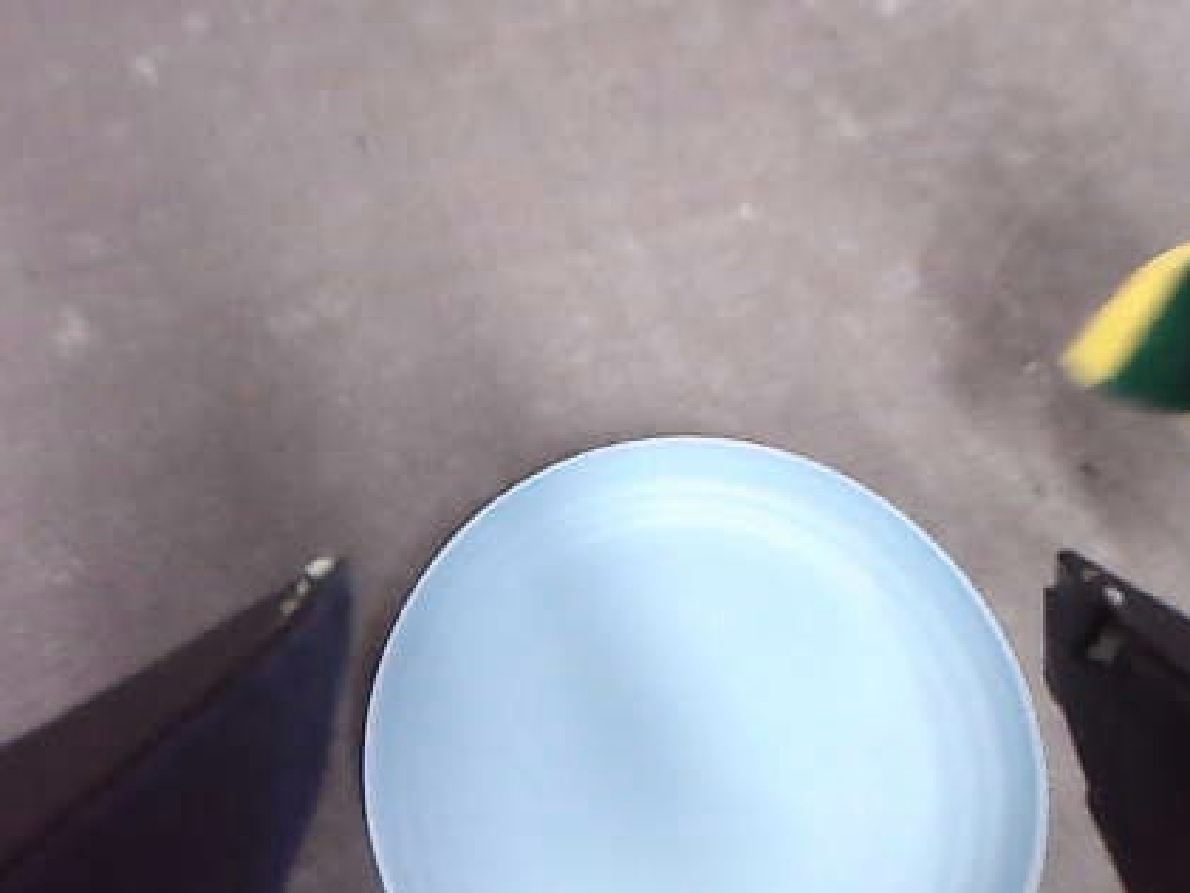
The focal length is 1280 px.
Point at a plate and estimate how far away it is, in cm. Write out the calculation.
Pixel: (708, 750)
Edge pixels: (368, 727), (1035, 727)
Size in the image = 1035 - 368 = 667 px
True size: about 20.5 cm
Depth = focal length * true size / size in the image = 1280 * 20.5 / 667 = 39.3 cm
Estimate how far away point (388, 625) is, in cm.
40.5
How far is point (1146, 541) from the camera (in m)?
0.479
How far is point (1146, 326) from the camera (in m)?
0.390
